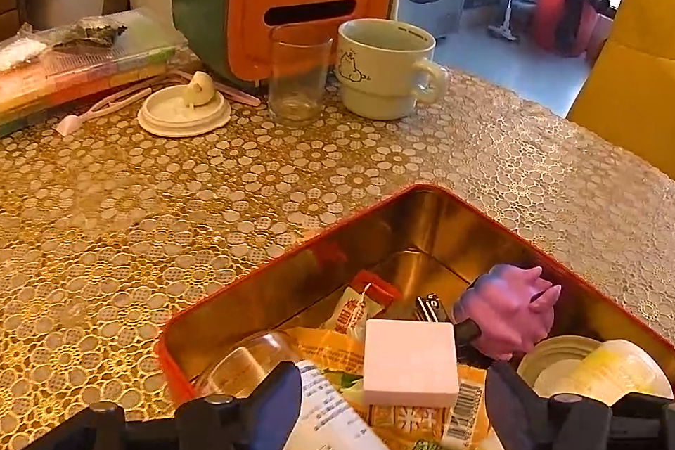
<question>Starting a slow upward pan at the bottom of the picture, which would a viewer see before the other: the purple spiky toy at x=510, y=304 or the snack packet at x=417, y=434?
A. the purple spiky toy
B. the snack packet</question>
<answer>B</answer>
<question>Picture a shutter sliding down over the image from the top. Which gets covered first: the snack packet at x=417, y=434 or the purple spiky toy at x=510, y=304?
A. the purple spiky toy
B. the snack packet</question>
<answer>A</answer>
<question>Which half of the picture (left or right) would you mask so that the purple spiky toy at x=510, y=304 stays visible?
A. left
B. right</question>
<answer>A</answer>
